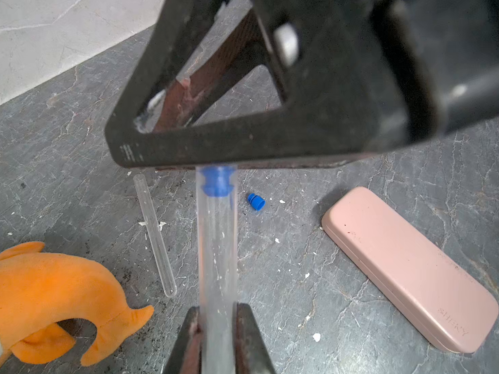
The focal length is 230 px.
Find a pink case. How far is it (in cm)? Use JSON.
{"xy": [408, 266], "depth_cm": 23.3}
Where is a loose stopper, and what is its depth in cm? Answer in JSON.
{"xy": [256, 201], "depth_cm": 28.6}
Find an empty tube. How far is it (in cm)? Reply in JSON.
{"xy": [154, 234], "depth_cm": 27.2}
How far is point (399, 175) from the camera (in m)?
0.318
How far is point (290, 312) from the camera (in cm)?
24.0
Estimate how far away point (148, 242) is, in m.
0.275
